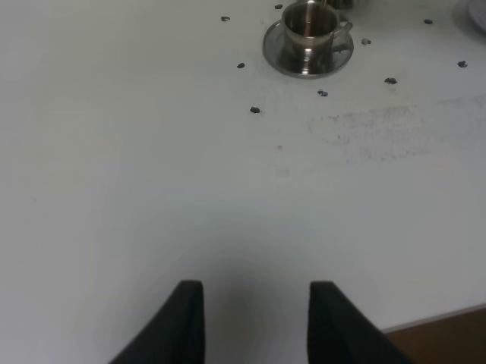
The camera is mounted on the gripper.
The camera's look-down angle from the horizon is 56°.
